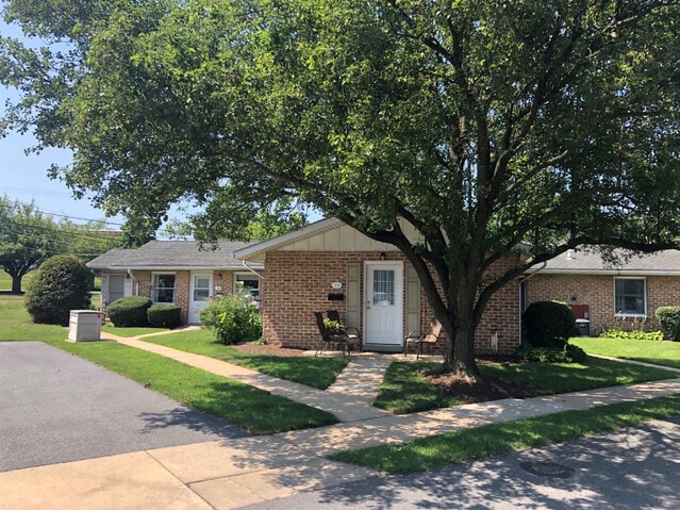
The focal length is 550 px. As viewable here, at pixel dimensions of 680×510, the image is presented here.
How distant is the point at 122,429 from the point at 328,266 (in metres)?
8.40

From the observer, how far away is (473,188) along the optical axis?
9.62m

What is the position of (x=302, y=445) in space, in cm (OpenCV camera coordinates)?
(-44, 227, 650)

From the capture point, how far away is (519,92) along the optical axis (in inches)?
325

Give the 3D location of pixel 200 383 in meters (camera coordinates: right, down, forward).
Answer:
(-2.49, 2.30, 9.74)

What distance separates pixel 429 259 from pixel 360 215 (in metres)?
3.25

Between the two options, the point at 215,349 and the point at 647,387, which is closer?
the point at 647,387

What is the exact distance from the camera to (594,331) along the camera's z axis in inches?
830

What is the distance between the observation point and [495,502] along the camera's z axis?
4.93m

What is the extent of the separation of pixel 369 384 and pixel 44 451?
561cm

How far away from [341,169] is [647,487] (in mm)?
4677

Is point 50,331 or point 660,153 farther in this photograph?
point 50,331

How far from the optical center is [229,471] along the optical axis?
552 centimetres

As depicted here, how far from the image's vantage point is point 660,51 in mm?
6554

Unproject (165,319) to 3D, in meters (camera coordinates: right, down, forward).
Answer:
(-6.91, 2.57, 21.57)

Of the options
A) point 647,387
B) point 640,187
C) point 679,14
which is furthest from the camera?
point 647,387

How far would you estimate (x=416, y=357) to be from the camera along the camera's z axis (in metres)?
13.0

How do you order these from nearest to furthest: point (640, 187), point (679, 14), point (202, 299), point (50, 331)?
point (679, 14) → point (640, 187) → point (50, 331) → point (202, 299)

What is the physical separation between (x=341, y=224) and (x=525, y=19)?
27.0ft

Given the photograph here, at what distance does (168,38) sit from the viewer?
7653 mm

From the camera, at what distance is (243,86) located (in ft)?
25.5

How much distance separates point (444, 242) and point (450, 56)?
3872 millimetres
